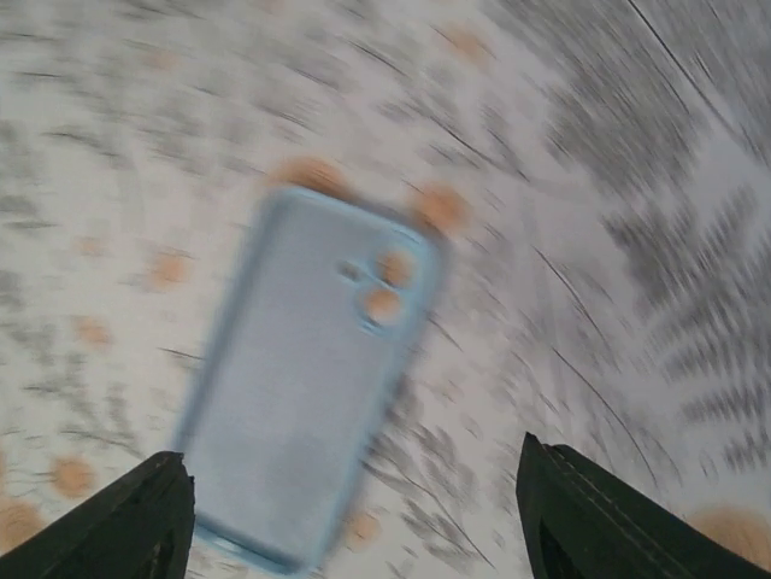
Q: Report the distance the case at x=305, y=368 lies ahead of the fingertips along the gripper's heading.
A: 11.1 centimetres
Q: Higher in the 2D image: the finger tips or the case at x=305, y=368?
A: the case at x=305, y=368
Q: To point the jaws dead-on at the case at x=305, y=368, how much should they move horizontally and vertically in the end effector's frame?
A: left 2.5 centimetres, down 5.0 centimetres
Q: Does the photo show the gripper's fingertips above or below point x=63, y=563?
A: above
